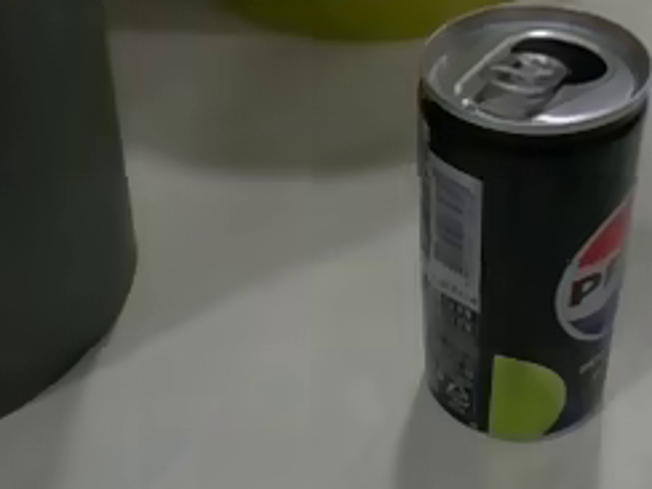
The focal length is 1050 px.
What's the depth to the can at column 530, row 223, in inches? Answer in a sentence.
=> The camera is separated from the can at column 530, row 223 by 9.2 inches.
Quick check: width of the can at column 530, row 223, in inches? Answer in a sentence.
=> The can at column 530, row 223 is roughly 2.0 inches across.
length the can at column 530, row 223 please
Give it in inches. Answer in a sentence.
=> The real-world length of the can at column 530, row 223 comes to approximately 4.4 inches.
